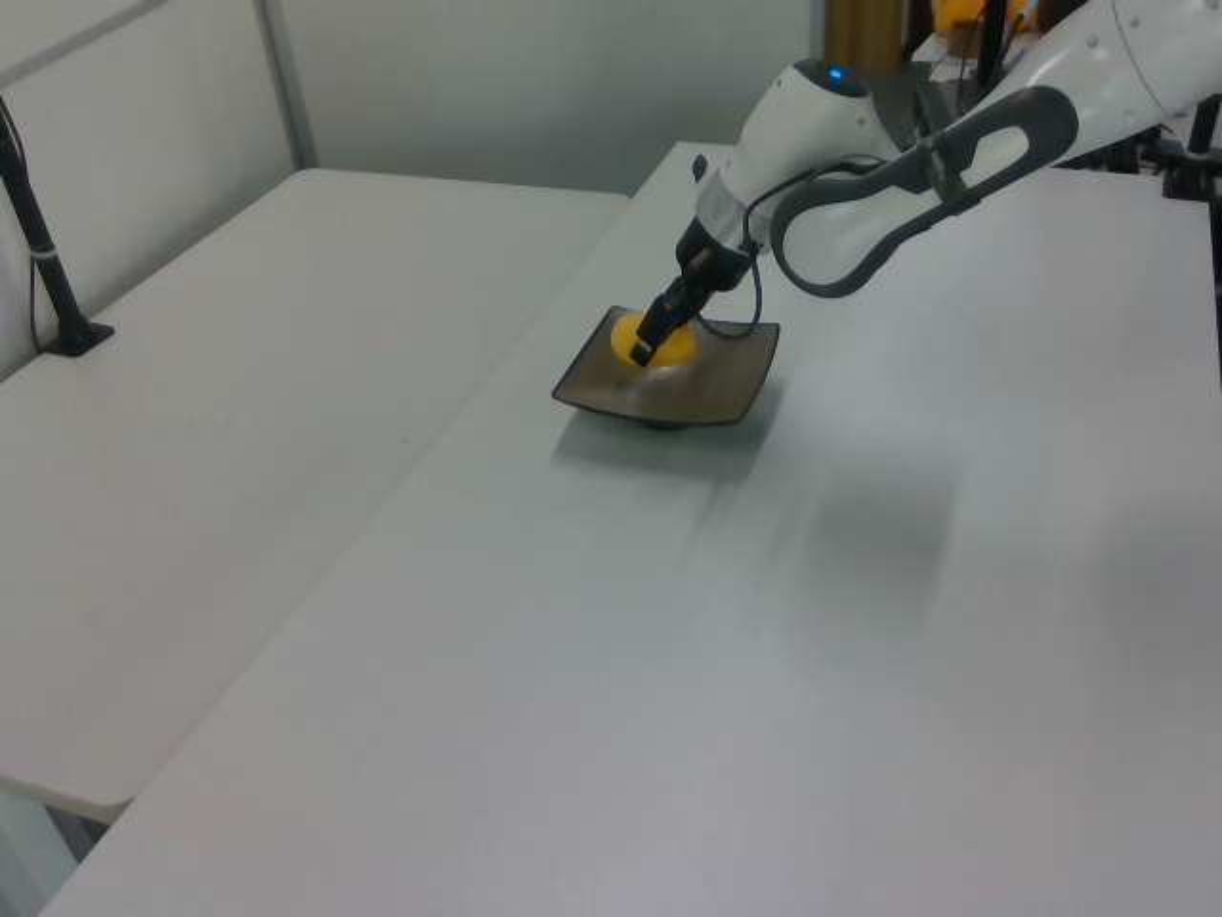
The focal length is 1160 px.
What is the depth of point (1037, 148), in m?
0.887
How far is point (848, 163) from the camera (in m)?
1.020
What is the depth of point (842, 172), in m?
0.998
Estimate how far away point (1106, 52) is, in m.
0.866
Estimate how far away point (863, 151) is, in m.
1.030
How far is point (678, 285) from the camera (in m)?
1.163
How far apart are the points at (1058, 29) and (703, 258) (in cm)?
37.3
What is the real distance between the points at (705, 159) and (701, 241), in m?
0.085
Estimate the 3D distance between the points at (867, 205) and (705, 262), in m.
0.222
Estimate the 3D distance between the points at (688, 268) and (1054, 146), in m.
0.374
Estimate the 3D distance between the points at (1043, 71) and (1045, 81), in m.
0.009
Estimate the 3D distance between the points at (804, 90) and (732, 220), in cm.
13.9
